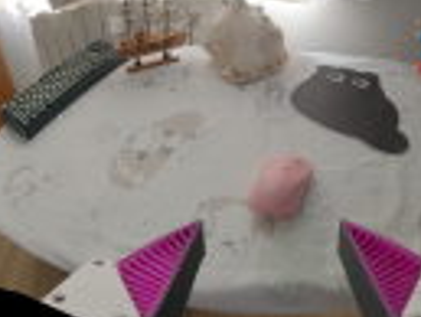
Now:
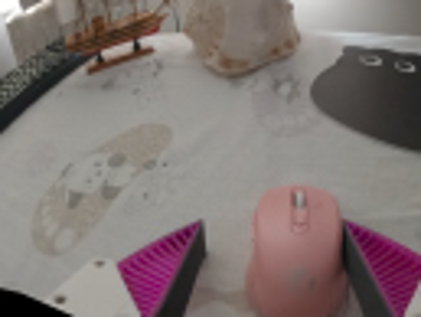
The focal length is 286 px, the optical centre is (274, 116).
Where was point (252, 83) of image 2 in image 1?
[253, 89]
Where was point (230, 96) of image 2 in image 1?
[238, 97]
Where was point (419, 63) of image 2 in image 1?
[372, 80]
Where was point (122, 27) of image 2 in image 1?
[159, 41]
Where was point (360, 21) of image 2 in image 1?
[337, 42]
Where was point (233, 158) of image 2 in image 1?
[242, 134]
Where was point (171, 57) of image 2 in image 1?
[193, 65]
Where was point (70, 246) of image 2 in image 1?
[142, 181]
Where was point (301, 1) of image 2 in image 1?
[290, 27]
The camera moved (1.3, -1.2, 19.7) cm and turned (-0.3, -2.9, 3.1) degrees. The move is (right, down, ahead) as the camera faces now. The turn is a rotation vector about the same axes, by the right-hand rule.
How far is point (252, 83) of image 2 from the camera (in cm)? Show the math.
In image 1: (253, 89)
Lens distortion: small
With the camera's turn undone = (253, 89) rotated by (0.3, 2.9, -3.1) degrees = (266, 88)
Disparity in x = 266 - 252 = 14 px
Pixels from centre = 266 - 274 = -8 px
Depth = (focal length × move right - pixels from centre × move ahead) / disparity = (286 × 1.3 - (-8) × 19.7) / 14 = (371.8 - (-157.6)) / 14 = 529.4 / 14 = 37.8 cm
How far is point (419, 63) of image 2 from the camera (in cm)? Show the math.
In image 1: (372, 80)
Lens distortion: too large to triangulate
Depth by eye ≈ 43.2 cm
